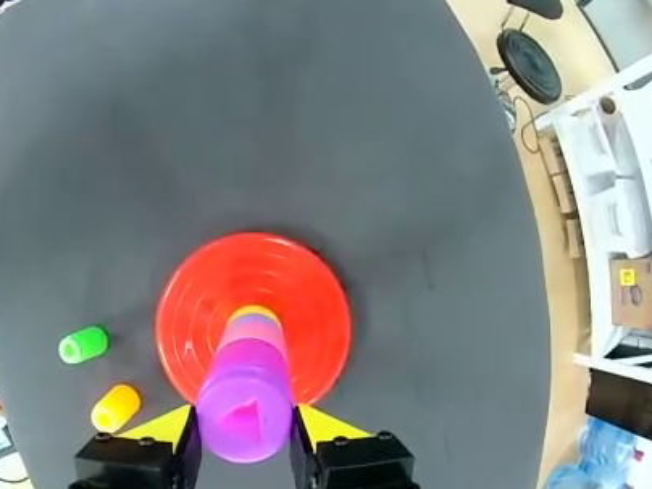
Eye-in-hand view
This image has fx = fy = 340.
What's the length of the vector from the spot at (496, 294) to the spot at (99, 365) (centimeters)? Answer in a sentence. Measured in 3D, the distance from the spot at (496, 294) to the spot at (99, 365) is 42.3 cm.
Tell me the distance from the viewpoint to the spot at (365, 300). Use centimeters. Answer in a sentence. In this image, the depth of the spot at (365, 300) is roughly 31.7 cm.
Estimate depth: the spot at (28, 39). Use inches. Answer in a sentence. The spot at (28, 39) is at a depth of 10.5 in.
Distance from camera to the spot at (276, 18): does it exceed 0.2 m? Yes.
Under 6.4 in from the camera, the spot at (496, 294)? No.
